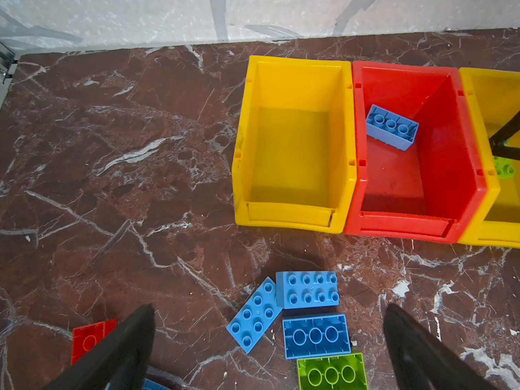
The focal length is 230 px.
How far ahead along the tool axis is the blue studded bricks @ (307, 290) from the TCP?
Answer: Around 0.105 meters.
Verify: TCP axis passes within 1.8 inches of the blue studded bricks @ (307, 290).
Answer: No.
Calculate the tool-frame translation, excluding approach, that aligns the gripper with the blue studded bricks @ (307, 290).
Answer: 0.042 meters to the right and 0.105 meters down.
